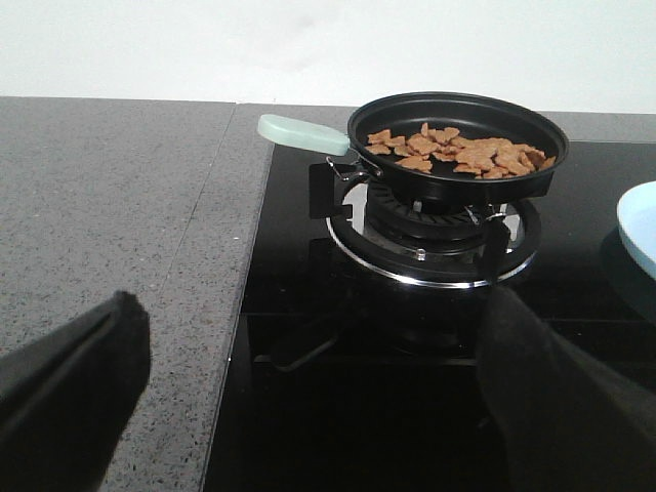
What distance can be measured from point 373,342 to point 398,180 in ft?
0.36

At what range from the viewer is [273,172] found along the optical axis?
507 mm

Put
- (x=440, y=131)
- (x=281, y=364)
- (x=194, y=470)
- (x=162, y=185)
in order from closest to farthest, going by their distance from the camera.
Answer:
(x=194, y=470), (x=281, y=364), (x=440, y=131), (x=162, y=185)

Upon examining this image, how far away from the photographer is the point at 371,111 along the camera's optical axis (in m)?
0.44

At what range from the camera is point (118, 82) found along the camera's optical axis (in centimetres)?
64.8

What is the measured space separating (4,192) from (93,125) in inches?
5.95

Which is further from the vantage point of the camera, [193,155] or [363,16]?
[363,16]

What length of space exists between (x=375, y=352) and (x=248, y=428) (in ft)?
0.30

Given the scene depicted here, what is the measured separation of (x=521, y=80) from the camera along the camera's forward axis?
64.8 centimetres

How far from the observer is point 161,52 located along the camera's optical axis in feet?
2.06

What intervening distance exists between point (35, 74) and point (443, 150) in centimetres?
53.6

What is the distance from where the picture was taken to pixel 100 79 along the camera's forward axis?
64.6 centimetres

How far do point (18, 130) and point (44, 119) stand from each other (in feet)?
0.12

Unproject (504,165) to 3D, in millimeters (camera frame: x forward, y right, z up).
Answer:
(372, 130, 43)

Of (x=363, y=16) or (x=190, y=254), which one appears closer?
(x=190, y=254)

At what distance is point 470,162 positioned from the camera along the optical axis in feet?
1.24

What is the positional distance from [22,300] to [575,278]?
0.40 meters

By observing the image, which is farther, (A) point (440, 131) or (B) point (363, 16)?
(B) point (363, 16)

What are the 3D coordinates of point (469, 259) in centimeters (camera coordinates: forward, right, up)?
(37.9, 10.6, -2.7)

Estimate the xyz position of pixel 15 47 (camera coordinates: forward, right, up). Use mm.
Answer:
(622, -385, 216)

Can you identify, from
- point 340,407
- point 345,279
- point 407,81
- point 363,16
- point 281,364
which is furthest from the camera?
point 407,81

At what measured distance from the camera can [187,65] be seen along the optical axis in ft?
2.08

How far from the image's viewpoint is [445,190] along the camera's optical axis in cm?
33.4
